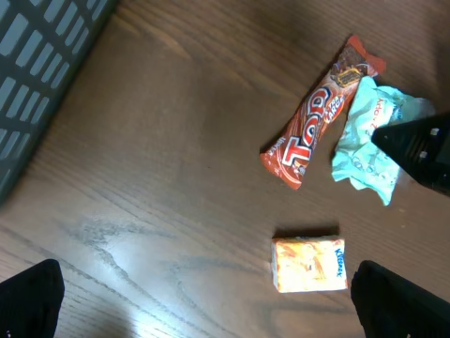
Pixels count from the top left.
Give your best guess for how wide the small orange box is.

~72 millimeters

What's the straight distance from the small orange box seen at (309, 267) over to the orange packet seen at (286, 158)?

~113 millimeters

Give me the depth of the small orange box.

~307 millimeters

